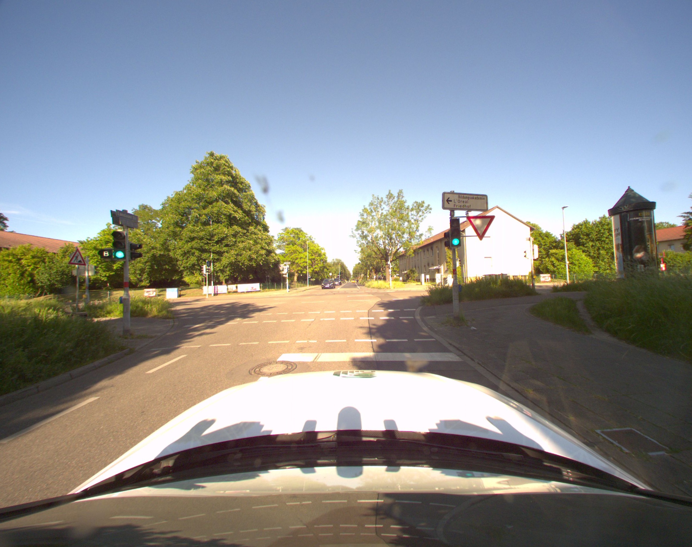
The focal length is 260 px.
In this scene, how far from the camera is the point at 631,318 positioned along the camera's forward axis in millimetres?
5122

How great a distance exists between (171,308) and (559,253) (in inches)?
1568

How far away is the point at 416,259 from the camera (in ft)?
183

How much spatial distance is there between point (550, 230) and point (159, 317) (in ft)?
214

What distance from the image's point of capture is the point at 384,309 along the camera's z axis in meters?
11.5

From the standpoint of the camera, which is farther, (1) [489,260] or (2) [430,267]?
(2) [430,267]

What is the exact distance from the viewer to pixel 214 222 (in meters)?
32.4

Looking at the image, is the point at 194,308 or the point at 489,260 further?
the point at 489,260

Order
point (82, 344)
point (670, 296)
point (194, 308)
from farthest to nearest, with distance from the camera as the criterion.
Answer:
point (194, 308) > point (82, 344) > point (670, 296)

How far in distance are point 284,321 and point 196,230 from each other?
902 inches

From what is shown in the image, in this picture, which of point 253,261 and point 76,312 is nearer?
point 76,312

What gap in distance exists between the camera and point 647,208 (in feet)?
43.3

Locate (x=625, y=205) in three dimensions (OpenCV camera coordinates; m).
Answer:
(14.37, -3.45, 13.54)

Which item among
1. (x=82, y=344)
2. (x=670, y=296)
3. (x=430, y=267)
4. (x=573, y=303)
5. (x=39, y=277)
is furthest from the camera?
(x=430, y=267)

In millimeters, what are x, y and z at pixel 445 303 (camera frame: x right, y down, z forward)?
(4334, 1414, 11868)

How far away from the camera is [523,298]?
10.9 metres

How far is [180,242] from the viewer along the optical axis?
87.4ft

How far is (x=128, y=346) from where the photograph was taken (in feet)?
20.8

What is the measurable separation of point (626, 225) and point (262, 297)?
80.1 ft

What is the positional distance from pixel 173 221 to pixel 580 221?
153 ft

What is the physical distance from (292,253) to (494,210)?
34.3 m

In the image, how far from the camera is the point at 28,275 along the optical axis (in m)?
29.0

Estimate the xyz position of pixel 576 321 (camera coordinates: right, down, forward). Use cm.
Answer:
(537, 117, 616)
